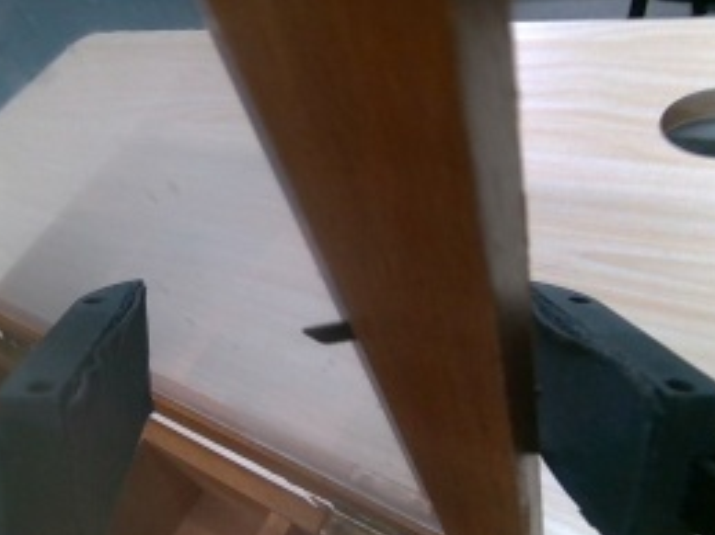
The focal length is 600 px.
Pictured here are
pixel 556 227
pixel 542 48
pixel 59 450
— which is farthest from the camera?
pixel 542 48

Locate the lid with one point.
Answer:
[382,188]

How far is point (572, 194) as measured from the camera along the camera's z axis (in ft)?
0.949

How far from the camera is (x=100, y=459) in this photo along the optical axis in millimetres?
69

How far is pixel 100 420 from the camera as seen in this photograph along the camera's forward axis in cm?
6.9

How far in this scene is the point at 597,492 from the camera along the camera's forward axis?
0.266 ft

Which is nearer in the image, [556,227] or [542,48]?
[556,227]

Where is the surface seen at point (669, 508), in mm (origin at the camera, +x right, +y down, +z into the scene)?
(36, 28, 74)

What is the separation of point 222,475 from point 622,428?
0.461ft

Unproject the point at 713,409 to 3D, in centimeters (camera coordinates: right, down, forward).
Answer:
(3.9, 1.6, 7.1)

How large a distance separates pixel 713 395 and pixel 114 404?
0.232 ft

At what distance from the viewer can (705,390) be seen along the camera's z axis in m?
0.072

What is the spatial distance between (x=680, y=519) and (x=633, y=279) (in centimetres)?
19.4

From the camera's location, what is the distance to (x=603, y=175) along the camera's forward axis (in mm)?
292

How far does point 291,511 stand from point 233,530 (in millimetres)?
62

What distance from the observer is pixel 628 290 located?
0.251 meters

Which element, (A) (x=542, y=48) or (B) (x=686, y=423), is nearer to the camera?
(B) (x=686, y=423)

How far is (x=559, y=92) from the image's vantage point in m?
0.339
